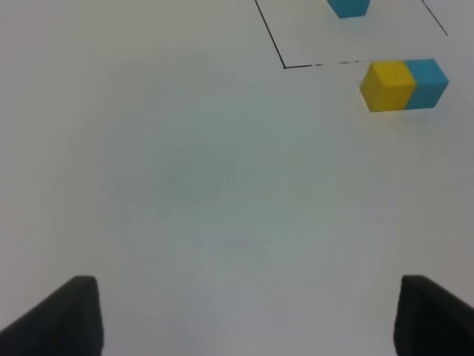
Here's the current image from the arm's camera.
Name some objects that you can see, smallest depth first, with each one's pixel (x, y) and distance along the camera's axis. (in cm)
1. yellow cube: [386, 86], 47.9 cm
2. blue cube: [431, 81], 48.7 cm

